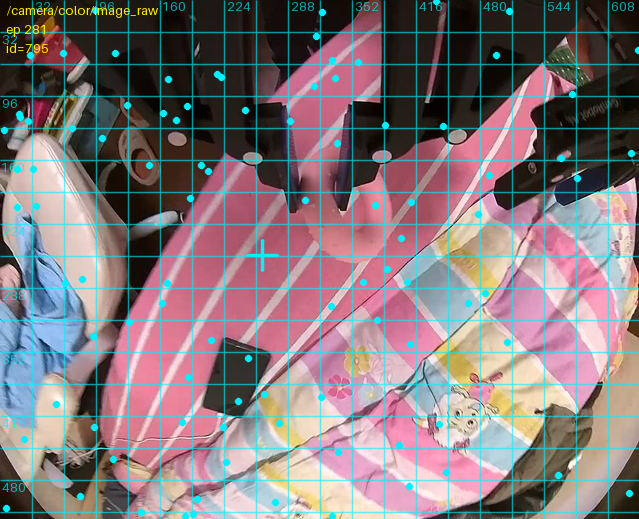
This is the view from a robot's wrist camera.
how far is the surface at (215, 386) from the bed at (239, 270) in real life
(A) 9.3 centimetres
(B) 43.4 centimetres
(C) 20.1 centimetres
(C) 20.1 centimetres
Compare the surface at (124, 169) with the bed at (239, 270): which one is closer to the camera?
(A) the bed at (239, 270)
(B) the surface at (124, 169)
(A) the bed at (239, 270)
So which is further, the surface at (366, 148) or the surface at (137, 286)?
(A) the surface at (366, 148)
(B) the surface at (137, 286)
(B) the surface at (137, 286)
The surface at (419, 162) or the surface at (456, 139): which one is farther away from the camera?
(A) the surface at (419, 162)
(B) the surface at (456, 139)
(A) the surface at (419, 162)
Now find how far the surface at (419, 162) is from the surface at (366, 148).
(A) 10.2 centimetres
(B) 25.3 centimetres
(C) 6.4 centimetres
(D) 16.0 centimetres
(B) 25.3 centimetres
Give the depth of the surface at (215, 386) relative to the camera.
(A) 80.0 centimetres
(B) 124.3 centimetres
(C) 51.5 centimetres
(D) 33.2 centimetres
(D) 33.2 centimetres
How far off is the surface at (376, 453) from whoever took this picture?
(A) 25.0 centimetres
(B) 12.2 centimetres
(A) 25.0 centimetres
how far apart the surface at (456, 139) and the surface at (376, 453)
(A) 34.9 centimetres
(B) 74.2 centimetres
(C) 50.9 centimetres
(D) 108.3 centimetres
(A) 34.9 centimetres
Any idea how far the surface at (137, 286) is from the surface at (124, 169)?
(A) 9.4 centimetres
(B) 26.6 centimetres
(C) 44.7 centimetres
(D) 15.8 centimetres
(C) 44.7 centimetres
